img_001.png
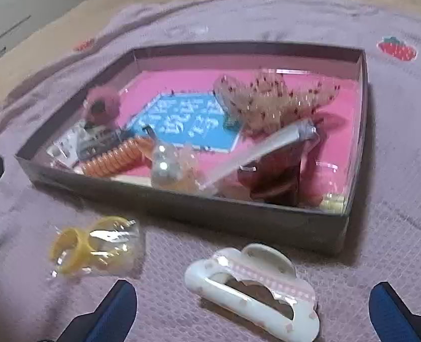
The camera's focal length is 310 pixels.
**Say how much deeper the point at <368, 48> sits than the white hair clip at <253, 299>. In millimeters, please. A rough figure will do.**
213 mm

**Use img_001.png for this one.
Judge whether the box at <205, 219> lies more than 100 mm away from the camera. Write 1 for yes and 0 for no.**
1

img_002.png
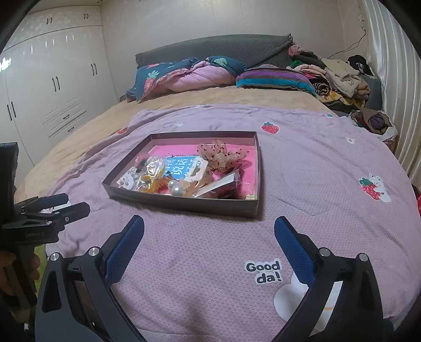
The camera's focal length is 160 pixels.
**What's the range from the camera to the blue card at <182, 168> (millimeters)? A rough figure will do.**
348 mm

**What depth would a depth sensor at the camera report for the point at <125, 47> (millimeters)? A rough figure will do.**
1781 mm

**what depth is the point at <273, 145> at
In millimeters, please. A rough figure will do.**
383 mm

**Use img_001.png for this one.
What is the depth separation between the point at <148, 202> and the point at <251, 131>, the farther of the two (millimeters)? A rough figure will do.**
49 mm

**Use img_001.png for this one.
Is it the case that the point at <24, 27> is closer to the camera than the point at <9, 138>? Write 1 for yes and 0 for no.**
0

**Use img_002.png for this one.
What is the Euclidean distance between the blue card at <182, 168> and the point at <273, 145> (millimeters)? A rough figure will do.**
231 mm

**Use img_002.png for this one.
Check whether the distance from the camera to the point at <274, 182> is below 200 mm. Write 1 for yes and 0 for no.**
0

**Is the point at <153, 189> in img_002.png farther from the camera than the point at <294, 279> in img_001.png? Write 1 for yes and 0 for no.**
1

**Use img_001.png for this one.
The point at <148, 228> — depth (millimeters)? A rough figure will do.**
212 mm

